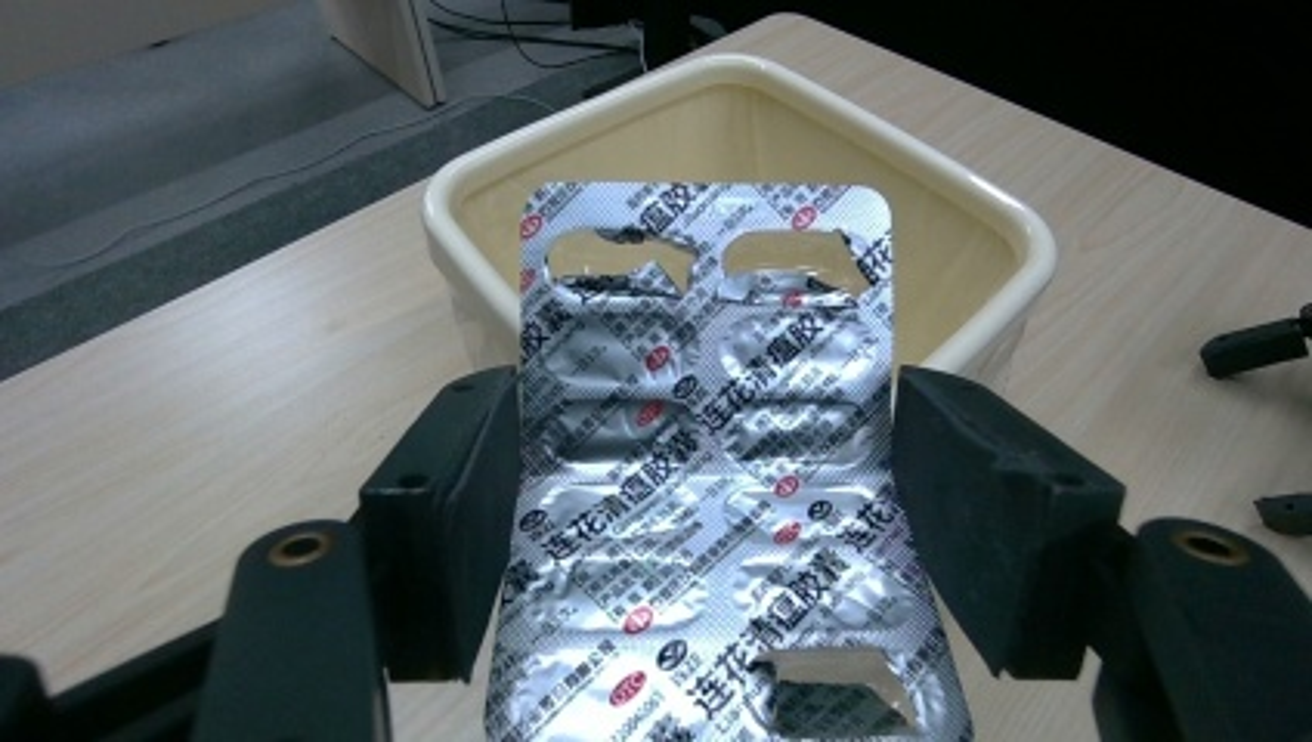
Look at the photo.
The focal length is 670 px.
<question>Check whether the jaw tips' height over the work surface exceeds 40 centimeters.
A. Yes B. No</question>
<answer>B</answer>
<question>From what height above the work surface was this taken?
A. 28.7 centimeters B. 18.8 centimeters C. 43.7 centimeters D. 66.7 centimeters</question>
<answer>A</answer>
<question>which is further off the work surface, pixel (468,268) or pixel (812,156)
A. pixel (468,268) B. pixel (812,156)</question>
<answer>A</answer>
